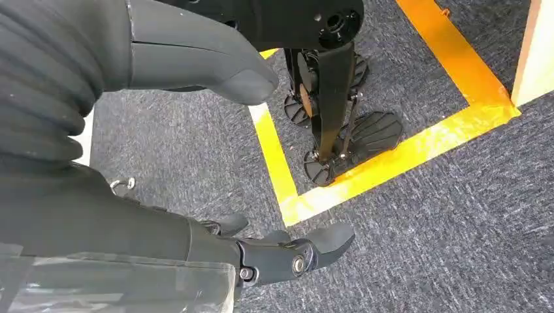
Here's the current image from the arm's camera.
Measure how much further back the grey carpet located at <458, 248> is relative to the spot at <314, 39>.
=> 7 inches
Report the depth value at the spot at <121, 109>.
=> 50 inches
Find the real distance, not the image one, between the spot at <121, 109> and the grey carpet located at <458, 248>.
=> 53 inches
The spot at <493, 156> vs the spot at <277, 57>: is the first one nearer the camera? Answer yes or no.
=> Yes
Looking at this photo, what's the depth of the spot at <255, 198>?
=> 30 inches
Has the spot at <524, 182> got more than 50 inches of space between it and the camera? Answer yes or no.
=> No
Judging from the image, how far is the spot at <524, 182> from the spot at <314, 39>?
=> 18 inches
